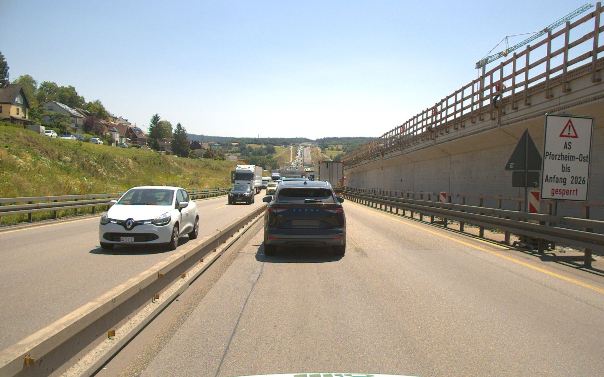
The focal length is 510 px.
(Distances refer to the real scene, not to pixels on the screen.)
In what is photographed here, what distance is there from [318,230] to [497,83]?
575 inches

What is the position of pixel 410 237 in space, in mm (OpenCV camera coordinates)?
(3083, 1488, 15166)

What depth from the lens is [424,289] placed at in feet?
25.0

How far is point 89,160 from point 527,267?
5475cm

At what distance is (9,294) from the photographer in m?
7.06

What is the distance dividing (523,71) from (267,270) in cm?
1436

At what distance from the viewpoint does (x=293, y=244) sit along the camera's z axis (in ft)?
34.2

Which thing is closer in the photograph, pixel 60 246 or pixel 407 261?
pixel 407 261

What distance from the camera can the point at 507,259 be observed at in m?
11.0

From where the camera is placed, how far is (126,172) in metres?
70.3

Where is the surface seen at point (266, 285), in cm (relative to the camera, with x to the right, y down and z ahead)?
(-62, 146, 779)

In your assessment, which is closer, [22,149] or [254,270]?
[254,270]

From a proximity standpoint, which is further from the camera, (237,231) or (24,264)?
(237,231)

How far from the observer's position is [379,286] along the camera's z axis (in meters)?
7.83

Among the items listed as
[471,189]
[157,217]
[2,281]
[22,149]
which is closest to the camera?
[2,281]

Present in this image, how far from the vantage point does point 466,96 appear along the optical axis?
25.6 metres

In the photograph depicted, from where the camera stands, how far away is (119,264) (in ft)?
32.1

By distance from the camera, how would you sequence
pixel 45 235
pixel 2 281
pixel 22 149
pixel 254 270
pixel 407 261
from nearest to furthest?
pixel 2 281 < pixel 254 270 < pixel 407 261 < pixel 45 235 < pixel 22 149

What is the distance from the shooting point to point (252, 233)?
16.2 meters

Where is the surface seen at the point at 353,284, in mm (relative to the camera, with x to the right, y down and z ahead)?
(732, 1494, 8017)

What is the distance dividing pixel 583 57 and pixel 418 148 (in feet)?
69.0

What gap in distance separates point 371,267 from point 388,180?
149ft

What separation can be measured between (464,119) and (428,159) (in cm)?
1139
